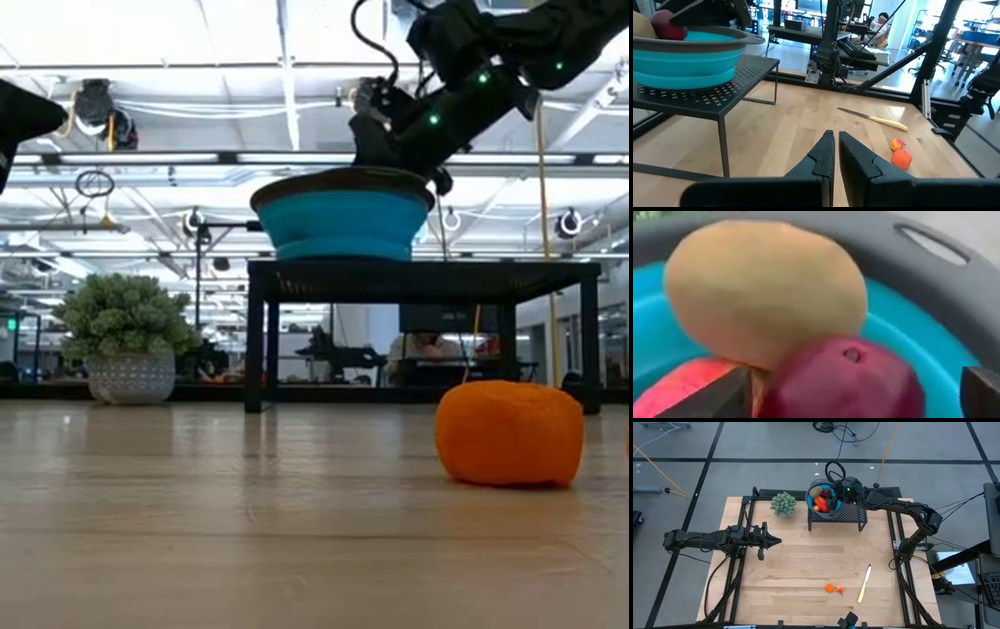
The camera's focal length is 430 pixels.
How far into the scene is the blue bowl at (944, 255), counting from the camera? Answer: around 0.168 m
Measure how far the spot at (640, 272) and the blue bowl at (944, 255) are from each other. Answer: around 0.119 m
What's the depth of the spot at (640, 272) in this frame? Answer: around 0.165 m
